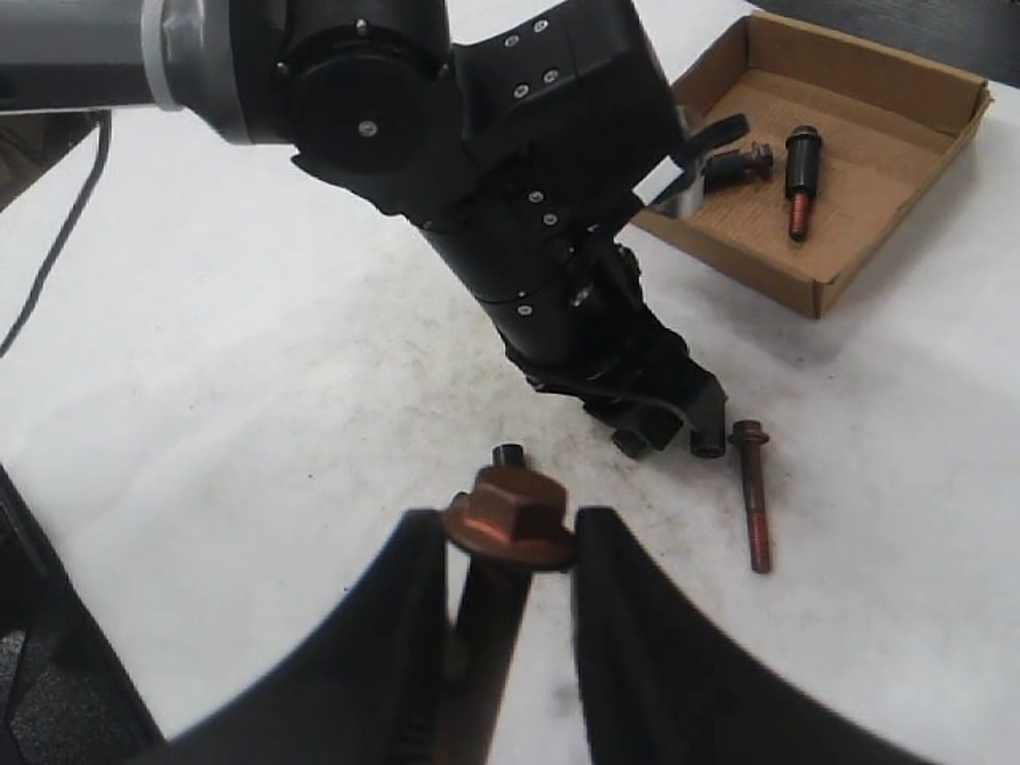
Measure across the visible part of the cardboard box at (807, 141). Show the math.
True size: about 16.2 cm
Opposite edges: (737, 279), (860, 40)
Apparent size = sqrt((860 - 737)^2 + (279 - 40)^2) = 269 px
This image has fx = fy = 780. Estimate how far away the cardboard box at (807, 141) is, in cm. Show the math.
Depth = focal length * true size / apparent size = 780 * 16.2 / 269 = 47.0 cm
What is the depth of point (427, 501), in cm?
45.8
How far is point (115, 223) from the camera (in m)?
0.682
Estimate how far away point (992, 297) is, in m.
0.408
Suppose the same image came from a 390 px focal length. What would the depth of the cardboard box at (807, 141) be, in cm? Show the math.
Depth = focal length * true size / apparent size = 390 * 16.2 / 269 = 23.5 cm
